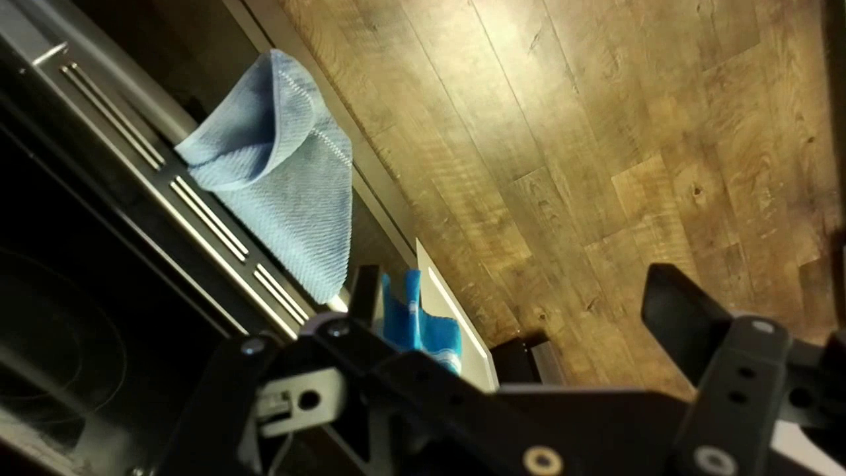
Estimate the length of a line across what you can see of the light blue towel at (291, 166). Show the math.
Real size ≈ 20.3 cm
Edges: (224, 99), (350, 224)
Apparent size = sqrt((350 - 224)^2 + (224 - 99)^2) = 177 px
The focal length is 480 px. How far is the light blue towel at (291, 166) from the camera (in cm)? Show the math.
Depth = focal length * real size / apparent size = 480 * 20.3 / 177 = 55.1 cm
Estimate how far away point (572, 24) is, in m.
1.209
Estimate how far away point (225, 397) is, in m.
0.092
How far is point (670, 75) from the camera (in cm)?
129.1
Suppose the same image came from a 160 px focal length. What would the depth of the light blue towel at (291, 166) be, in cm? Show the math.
Depth = focal length * real size / apparent size = 160 * 20.3 / 177 = 18.4 cm
